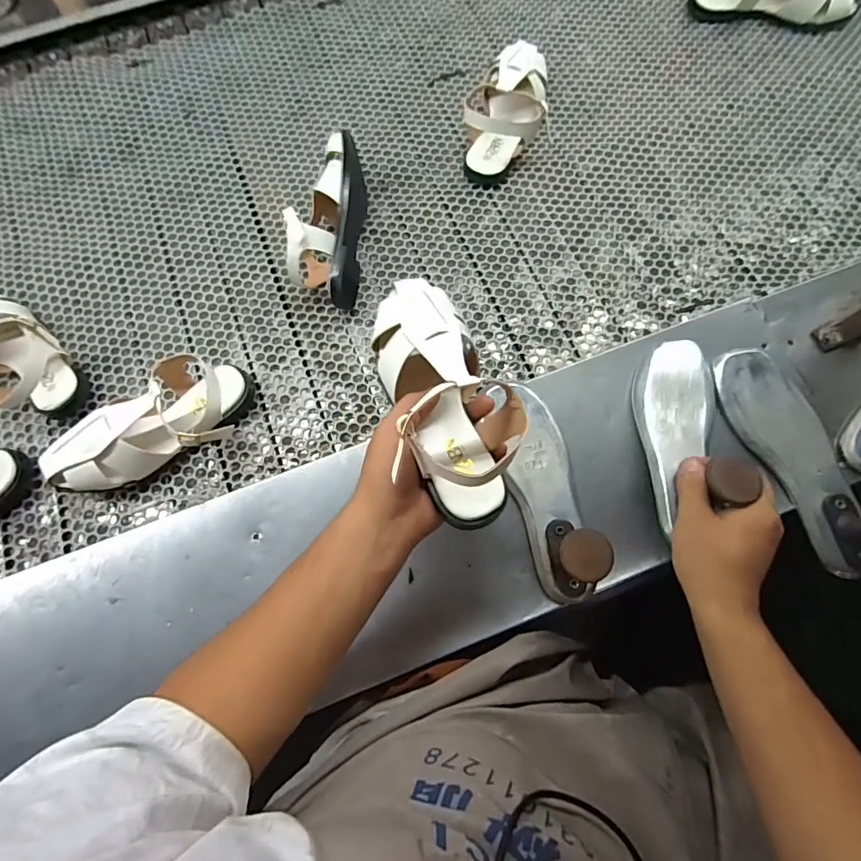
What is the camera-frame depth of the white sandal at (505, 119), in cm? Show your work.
Opposite edges: (545, 59), (464, 169)
Physical size across the view ≈ 19.7 cm
Size in the image = √((545 - 464)² + (169 - 59)²) = 137 px
Focal length ≈ 480 px
Depth = focal length · physical size / size in the image = 480 · 19.7 / 137 = 69.0 cm
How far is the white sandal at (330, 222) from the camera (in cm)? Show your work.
Opposite edges: (350, 133), (330, 299)
Physical size across the view ≈ 21.8 cm
Size in the image = √((350 - 330)² + (299 - 133)²) = 167 px
Depth = focal length · physical size / size in the image = 480 · 21.8 / 167 = 62.7 cm
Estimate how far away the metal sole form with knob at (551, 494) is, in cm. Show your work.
Opposite edges: (509, 384), (597, 585)
Physical size across the view ≈ 22.2 cm
Size in the image = √((597 - 509)² + (585 - 384)²) = 219 px
Depth = focal length · physical size / size in the image = 480 · 22.2 / 219 = 48.7 cm
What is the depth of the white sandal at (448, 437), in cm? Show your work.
Opposite edges: (394, 283), (496, 517)
Physical size across the view ≈ 22.0 cm
Size in the image = √((496 - 394)² + (517 - 283)²) = 255 px
Depth = focal length · physical size / size in the image = 480 · 22.0 / 255 = 41.4 cm
